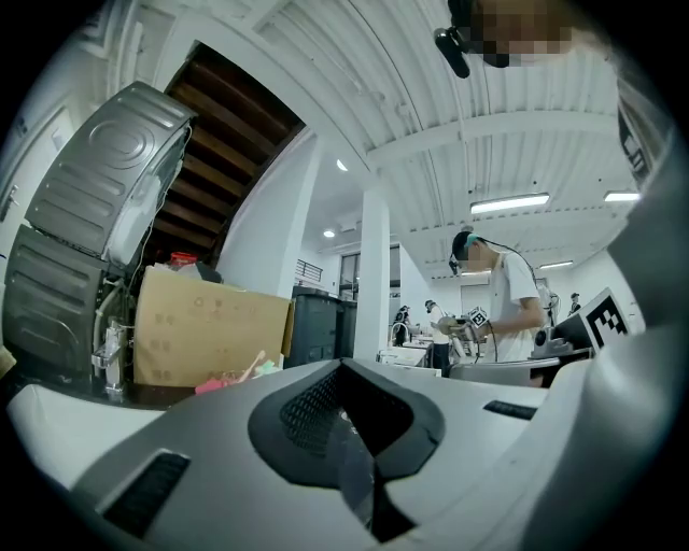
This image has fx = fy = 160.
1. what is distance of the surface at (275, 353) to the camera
Roughly 58.9 cm.
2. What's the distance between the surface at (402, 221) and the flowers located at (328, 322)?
I can't see the flowers here.
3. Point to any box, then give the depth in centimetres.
(210, 338), 39.1 cm
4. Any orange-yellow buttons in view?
no
